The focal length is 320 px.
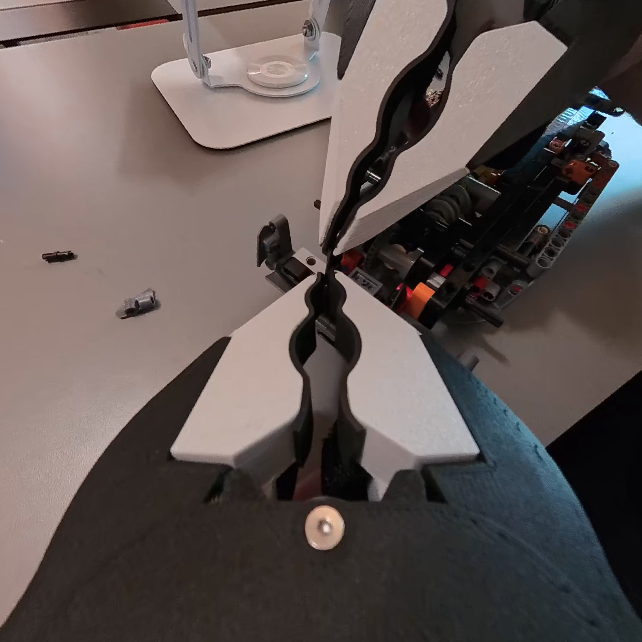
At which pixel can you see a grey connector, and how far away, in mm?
(138, 303), 189 mm

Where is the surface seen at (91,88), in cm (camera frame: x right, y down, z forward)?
(-22.6, -23.1, 30.7)

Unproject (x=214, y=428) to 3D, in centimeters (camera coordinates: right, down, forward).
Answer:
(-2.3, 2.3, 7.0)

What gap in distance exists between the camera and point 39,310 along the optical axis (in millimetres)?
192

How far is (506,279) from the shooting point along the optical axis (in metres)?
0.164

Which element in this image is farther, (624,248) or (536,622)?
(624,248)

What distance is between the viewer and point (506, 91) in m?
0.099

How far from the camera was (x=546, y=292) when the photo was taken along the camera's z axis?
206 millimetres

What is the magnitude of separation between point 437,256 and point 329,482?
119 millimetres

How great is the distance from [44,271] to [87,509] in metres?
0.211

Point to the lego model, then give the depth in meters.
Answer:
(480, 257), 0.150 meters

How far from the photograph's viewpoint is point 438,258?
149 millimetres

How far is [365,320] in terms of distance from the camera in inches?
3.98

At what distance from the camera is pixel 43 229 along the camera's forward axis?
22.2 cm

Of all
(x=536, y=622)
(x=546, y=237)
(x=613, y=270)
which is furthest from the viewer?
(x=613, y=270)

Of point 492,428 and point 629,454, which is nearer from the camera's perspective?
point 492,428

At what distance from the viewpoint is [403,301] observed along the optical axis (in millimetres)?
150

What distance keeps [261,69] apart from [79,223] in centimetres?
23.3

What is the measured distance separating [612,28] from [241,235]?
0.198 metres

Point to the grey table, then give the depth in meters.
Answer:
[72, 183], 0.244 meters
